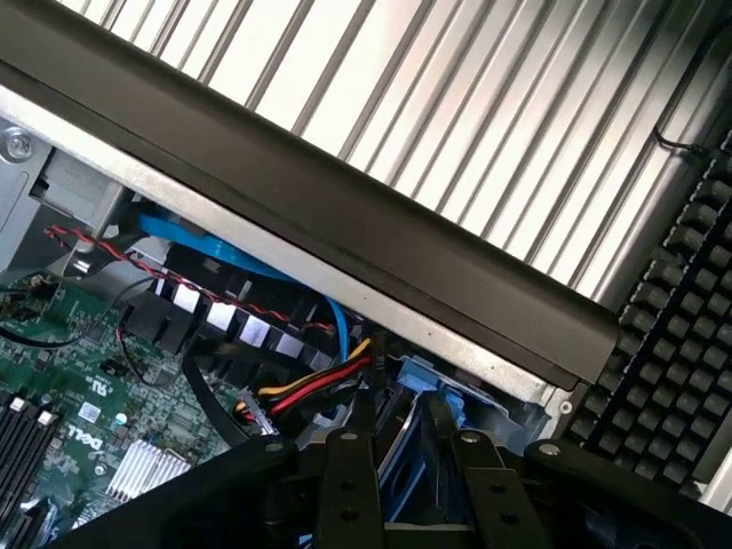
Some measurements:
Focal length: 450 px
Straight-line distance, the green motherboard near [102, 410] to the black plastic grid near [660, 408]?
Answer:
16.0 inches
